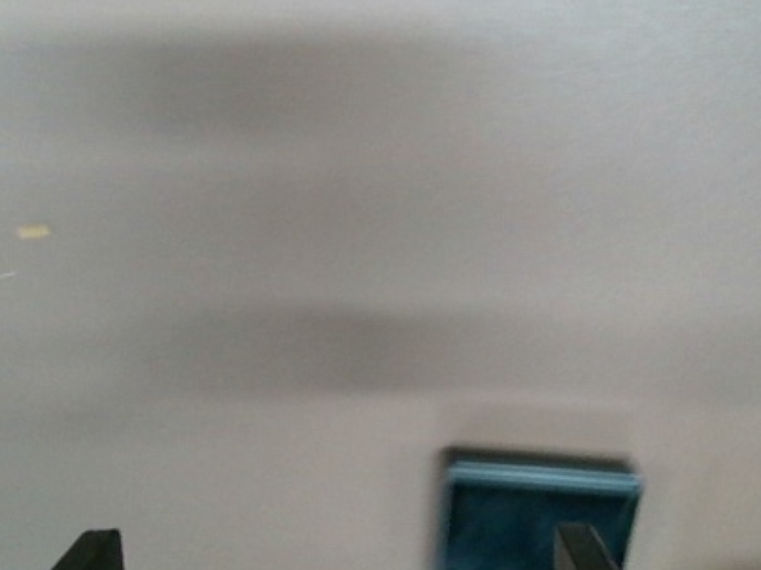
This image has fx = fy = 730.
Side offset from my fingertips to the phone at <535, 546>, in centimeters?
Roughly 6.9 cm right for the phone at <535, 546>.
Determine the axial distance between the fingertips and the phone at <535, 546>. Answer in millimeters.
111 mm more.
